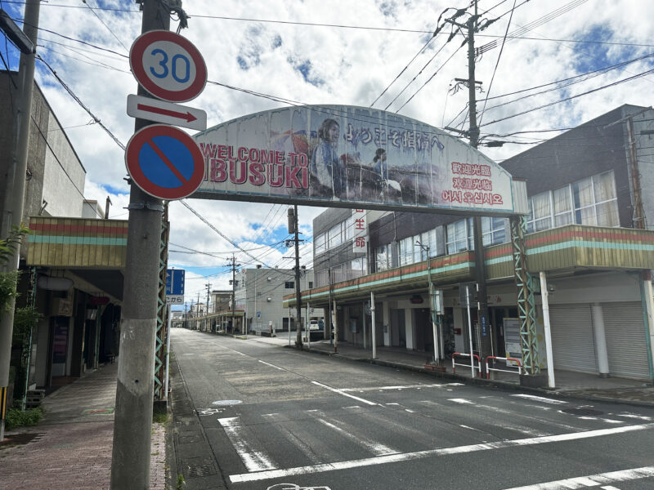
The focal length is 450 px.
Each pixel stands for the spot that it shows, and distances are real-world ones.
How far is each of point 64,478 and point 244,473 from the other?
232cm

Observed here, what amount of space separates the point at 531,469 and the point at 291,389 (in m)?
9.21

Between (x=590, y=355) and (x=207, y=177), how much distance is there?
15.3m

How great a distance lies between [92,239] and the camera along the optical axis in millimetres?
10609

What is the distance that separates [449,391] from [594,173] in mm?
10415

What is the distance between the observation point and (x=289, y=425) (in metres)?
9.39

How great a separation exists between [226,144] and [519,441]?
8.91m

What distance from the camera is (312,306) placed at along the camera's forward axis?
4419 cm

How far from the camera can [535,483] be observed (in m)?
5.72

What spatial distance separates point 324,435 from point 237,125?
7.47 metres

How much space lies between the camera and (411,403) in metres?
11.5

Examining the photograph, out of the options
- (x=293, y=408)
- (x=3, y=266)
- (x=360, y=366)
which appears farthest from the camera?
(x=360, y=366)

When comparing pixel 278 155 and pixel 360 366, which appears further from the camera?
pixel 360 366

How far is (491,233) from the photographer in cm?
2322

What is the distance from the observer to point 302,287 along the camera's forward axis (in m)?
77.5

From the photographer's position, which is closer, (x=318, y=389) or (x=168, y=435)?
(x=168, y=435)

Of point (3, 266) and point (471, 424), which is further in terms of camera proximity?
point (471, 424)

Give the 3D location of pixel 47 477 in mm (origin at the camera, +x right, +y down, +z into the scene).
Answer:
(-3655, 3036, 5824)

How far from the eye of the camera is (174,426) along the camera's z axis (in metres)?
9.43

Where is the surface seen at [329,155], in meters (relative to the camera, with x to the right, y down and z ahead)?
(0.05, -2.40, 11.95)

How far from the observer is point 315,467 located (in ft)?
21.6

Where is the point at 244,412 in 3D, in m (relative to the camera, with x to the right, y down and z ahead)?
(-2.00, 4.08, 10.88)

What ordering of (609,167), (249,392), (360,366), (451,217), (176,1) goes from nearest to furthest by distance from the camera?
1. (176,1)
2. (249,392)
3. (609,167)
4. (360,366)
5. (451,217)
